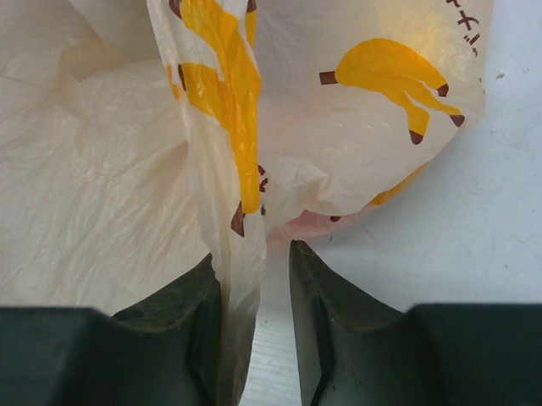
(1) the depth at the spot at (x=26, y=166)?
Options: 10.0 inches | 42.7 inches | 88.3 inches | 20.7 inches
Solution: 10.0 inches
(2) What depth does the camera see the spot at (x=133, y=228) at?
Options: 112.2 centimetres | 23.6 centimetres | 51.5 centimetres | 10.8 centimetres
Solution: 23.6 centimetres
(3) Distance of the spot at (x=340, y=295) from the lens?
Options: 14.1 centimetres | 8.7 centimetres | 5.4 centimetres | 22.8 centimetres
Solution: 8.7 centimetres
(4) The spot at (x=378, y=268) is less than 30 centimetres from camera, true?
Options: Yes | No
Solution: Yes
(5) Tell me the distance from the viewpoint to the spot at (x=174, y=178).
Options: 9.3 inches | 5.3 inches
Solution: 9.3 inches
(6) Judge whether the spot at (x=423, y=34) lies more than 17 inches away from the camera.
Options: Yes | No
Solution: No
